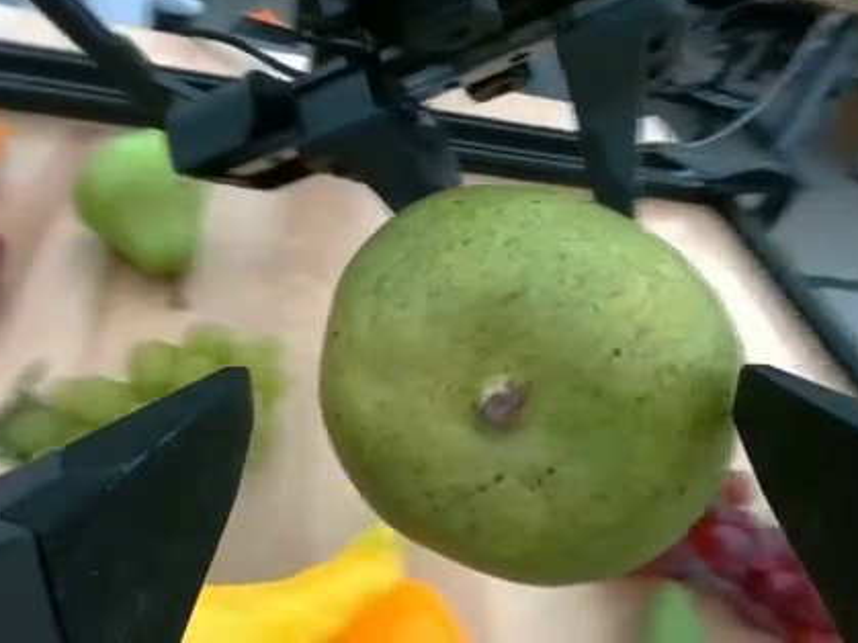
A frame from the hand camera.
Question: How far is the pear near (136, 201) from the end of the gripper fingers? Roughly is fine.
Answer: 0.31 m

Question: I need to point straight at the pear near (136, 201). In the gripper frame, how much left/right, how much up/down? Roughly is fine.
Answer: left by 0.17 m and down by 0.03 m

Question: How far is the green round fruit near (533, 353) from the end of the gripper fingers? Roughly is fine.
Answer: 0.01 m

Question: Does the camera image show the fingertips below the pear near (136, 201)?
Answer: yes

